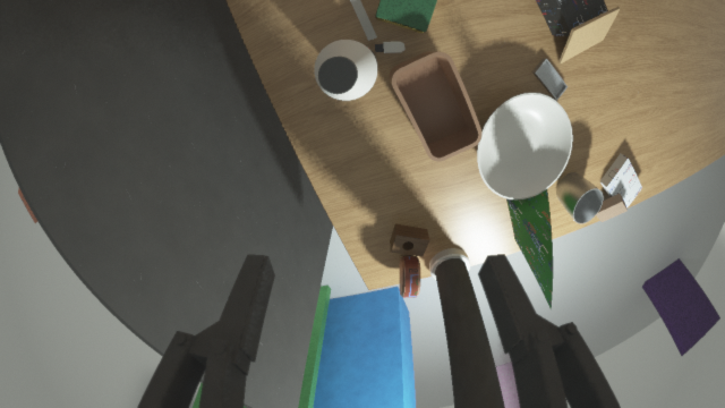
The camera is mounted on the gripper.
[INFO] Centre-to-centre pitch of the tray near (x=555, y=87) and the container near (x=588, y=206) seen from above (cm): 23.4
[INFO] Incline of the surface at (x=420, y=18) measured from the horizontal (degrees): 0
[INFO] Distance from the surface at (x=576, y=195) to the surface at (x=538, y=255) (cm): 14.8
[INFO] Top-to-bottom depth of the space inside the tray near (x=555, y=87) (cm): 0.8
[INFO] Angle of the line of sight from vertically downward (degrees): 33
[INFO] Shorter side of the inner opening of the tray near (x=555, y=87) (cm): 2.9
